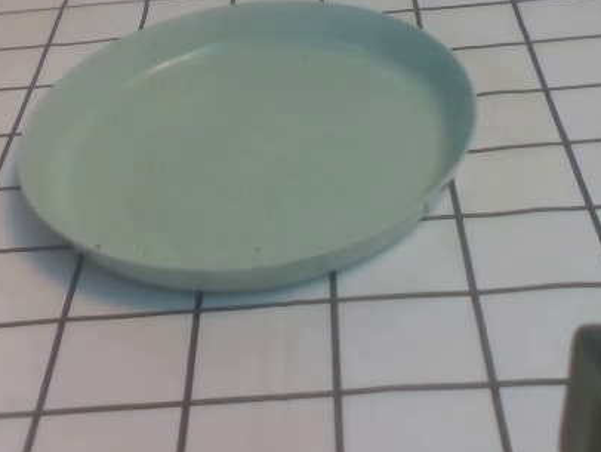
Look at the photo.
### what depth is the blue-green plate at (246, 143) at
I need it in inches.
About 15.0 inches

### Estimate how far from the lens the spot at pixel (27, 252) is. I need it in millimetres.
About 343 millimetres

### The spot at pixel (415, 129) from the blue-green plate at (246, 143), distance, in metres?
About 0.072 metres

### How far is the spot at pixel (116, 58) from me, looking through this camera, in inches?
About 16.4 inches

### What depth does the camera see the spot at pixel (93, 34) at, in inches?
About 18.7 inches

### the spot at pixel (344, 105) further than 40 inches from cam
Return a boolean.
False

